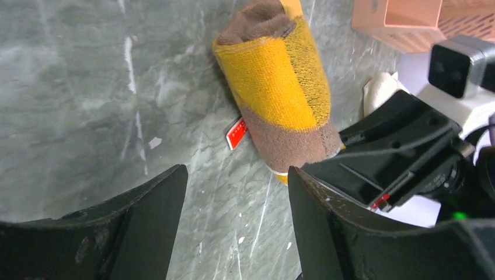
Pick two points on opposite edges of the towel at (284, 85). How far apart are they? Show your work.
Physical size ≈ 6.4 cm
Endpoints: (238, 106), (322, 69)
Size in pixels = √((322 - 238)² + (106 - 69)²) = 92 px
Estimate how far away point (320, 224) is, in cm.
8.5
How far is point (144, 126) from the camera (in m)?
0.156
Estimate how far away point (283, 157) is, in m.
0.197
